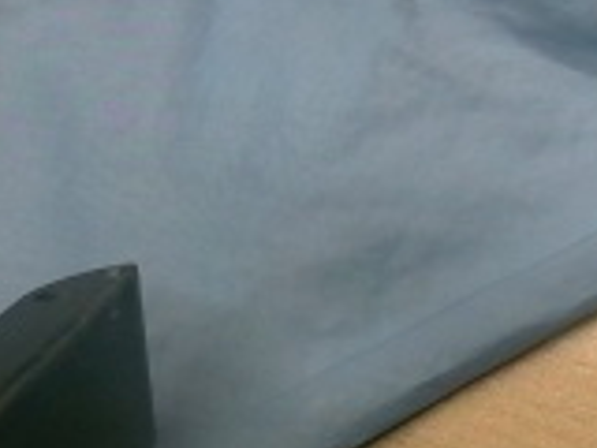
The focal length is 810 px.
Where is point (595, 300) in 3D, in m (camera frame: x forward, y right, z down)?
(0.101, 0.039, 0.010)

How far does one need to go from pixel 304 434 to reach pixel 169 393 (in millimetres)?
18

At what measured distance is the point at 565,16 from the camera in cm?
11.7

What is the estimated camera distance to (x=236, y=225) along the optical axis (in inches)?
4.44

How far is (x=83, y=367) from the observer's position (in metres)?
0.074

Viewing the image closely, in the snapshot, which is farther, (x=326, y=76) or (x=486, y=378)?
(x=326, y=76)

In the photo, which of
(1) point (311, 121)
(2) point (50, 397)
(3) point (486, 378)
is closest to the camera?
(2) point (50, 397)

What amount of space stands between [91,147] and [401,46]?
48 mm

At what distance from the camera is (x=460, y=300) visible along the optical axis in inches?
4.04

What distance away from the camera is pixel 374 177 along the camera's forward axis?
11.4 centimetres

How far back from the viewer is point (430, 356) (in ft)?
0.327

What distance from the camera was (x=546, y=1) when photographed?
0.118 metres

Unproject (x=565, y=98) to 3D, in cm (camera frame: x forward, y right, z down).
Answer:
(11.6, 3.9, -1.9)

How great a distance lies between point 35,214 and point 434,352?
0.059 m

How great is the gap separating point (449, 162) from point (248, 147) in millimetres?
29

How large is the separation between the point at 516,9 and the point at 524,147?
23 millimetres

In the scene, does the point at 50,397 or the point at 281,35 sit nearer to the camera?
the point at 50,397

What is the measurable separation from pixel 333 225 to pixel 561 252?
0.101ft

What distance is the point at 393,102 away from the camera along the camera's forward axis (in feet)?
0.391

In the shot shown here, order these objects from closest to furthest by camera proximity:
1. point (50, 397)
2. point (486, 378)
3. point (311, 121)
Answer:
1. point (50, 397)
2. point (486, 378)
3. point (311, 121)

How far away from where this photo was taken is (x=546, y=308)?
10.1 cm

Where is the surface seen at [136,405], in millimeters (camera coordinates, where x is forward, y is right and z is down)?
(84, -16, 18)

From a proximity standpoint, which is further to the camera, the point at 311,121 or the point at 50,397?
the point at 311,121
